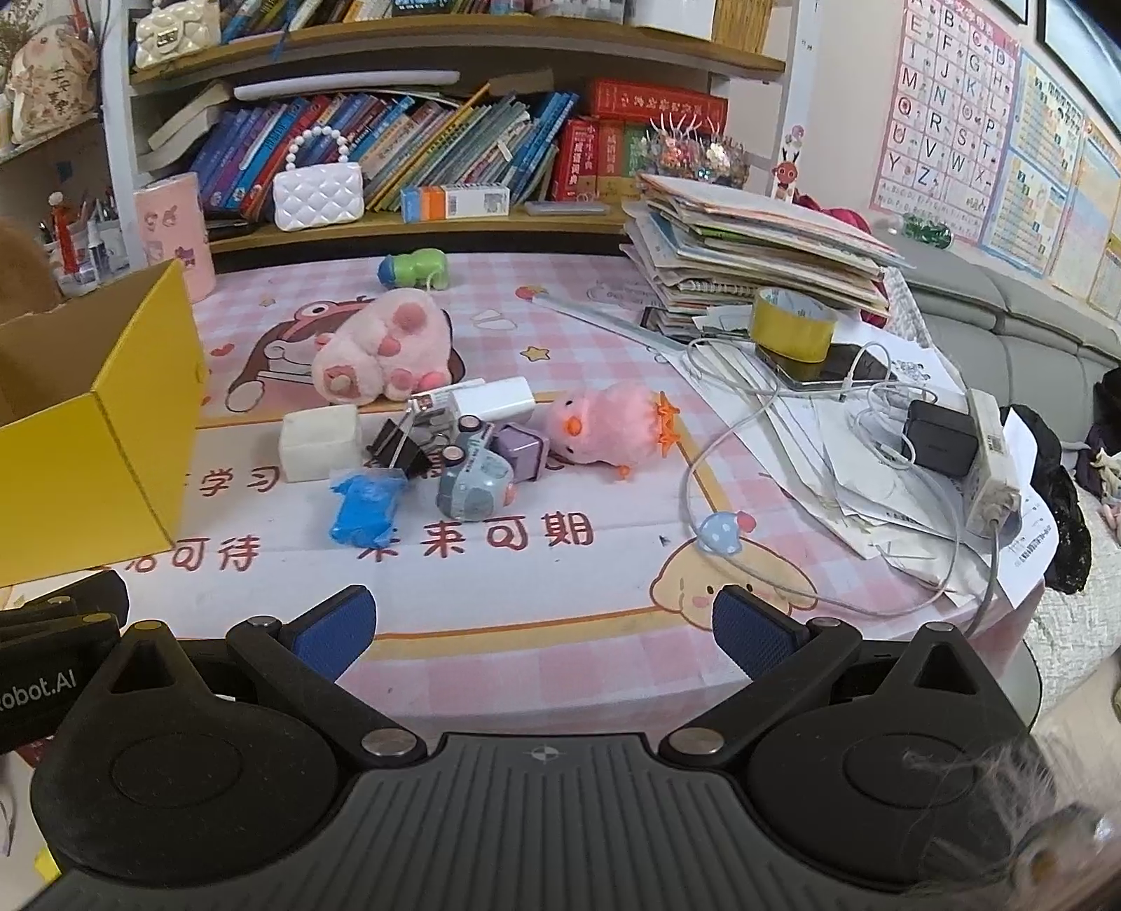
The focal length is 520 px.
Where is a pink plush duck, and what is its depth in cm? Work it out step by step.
Position in the image: (609, 428)
Edge pixels: (593, 390), (609, 465)
Size in the image = √((609 − 593)² + (465 − 390)²) = 77 px
Real size ≈ 4.9 cm
Depth = focal length × real size / size in the image = 520 × 4.9 / 77 = 33.1 cm
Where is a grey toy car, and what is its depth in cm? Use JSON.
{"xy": [473, 476], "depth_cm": 28.4}
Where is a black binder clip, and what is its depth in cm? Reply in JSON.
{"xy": [403, 441], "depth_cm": 32.9}
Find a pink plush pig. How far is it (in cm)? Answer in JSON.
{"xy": [383, 348], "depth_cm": 35.6}
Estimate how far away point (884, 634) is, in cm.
25.7
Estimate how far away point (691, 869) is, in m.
0.04
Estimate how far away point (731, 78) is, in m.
0.73
